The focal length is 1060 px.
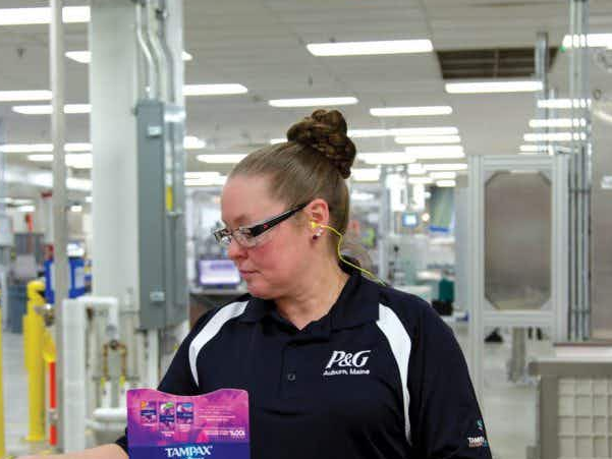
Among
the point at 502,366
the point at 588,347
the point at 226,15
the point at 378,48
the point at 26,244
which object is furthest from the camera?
the point at 26,244

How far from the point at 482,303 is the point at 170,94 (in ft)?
8.06

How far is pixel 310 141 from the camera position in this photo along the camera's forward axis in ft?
6.45

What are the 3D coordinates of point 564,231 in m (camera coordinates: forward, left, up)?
(6.93, -1.67, -0.02)

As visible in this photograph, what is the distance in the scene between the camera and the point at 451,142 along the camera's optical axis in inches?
742

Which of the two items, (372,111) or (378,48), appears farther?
(372,111)

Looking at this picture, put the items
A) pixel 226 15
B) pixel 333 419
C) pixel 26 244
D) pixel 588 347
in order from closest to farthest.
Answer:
pixel 333 419 < pixel 588 347 < pixel 226 15 < pixel 26 244

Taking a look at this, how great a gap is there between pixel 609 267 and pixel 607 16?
2.70 meters

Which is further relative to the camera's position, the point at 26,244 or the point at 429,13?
the point at 26,244

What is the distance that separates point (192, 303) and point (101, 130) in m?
9.13

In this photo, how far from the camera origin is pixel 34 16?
28.2ft

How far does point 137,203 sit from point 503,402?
15.5 ft

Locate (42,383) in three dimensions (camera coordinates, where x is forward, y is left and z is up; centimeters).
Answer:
(785, 198, -115)

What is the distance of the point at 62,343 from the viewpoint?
21.4 feet

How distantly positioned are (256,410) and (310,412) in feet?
0.32

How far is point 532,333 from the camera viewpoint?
604 inches

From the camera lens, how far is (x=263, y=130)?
17021 mm

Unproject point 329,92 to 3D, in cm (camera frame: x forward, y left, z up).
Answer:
(1297, -28, 166)

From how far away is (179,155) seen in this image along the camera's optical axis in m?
6.73

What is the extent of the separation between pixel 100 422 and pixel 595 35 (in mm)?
5715

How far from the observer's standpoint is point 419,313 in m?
1.88

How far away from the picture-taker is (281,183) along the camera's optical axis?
1.88 metres
